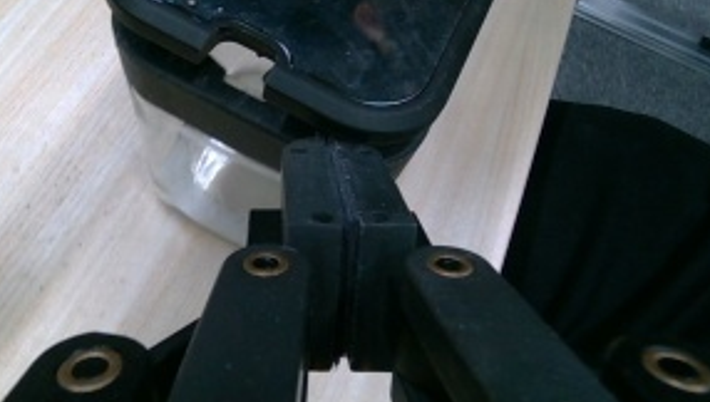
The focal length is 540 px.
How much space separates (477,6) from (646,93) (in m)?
1.14

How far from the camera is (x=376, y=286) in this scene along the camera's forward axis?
8.0 cm

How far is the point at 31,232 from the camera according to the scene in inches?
6.46

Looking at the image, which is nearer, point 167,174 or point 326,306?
point 326,306

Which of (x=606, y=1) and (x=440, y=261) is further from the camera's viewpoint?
(x=606, y=1)

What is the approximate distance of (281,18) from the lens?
10.9 centimetres

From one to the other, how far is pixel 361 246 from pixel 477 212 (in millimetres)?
135

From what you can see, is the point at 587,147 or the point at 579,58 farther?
the point at 579,58

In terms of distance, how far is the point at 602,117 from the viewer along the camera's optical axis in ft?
1.20

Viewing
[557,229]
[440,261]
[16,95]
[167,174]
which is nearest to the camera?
[440,261]

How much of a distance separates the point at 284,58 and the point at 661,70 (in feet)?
4.06

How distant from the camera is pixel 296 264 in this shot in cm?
7.4

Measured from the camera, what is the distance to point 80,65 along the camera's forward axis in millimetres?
192

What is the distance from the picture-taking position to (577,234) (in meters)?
0.33

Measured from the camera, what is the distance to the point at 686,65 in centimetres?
116.8

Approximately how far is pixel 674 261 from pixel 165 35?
1.013 feet

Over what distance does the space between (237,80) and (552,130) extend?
0.937 ft

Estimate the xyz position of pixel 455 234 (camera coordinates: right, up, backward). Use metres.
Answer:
(0.035, -0.012, -0.200)

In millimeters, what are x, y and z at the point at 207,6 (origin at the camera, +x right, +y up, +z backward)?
(-30, 40, -106)

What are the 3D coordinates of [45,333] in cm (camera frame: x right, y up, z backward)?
(-9.3, -4.0, -15.4)

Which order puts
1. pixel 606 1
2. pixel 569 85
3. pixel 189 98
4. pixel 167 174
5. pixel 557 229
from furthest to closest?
pixel 606 1, pixel 569 85, pixel 557 229, pixel 167 174, pixel 189 98

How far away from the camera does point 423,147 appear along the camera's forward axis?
0.21 m

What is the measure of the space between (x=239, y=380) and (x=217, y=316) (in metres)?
0.01
